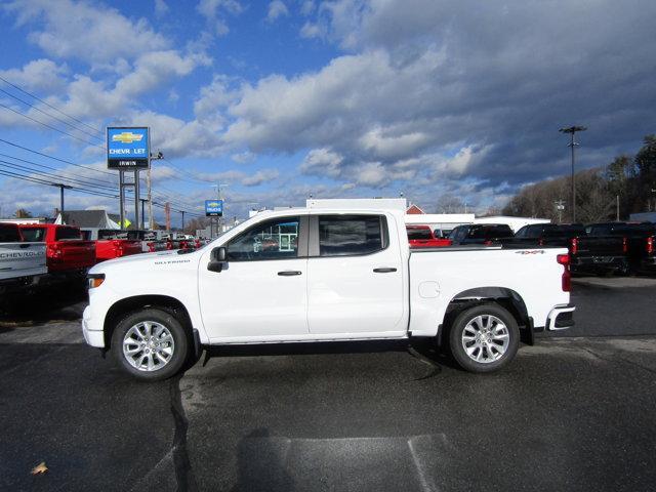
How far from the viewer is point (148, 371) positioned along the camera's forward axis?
5336 mm

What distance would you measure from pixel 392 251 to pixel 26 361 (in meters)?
5.00

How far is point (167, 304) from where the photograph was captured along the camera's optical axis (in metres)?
5.46

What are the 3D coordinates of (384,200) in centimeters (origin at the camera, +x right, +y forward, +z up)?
(268, 2288, 215)

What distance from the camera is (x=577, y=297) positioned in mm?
11141

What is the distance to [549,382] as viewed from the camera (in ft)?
17.0

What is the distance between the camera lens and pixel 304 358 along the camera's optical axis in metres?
6.23

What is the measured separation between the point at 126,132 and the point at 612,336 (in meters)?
37.2

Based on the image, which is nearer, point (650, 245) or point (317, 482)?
point (317, 482)

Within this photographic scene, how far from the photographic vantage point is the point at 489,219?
58.8 meters

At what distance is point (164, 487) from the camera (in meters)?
3.25

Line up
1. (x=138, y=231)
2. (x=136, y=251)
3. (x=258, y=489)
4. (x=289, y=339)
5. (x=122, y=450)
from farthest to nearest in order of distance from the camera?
(x=138, y=231) > (x=136, y=251) > (x=289, y=339) > (x=122, y=450) > (x=258, y=489)

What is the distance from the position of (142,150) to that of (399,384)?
36502mm

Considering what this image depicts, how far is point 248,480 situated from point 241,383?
2021 mm

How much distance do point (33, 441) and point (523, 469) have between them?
3820 mm

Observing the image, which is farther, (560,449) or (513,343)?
(513,343)

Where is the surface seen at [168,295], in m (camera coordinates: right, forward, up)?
(-1.73, 5.27, -0.54)

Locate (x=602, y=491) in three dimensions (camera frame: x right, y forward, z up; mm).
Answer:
(1746, 3094, -1563)

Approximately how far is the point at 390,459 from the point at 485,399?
62.7 inches

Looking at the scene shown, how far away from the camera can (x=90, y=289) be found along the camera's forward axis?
17.6 feet

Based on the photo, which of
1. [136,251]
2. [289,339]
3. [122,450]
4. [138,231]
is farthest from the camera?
[138,231]

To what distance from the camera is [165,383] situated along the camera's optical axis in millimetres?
5328
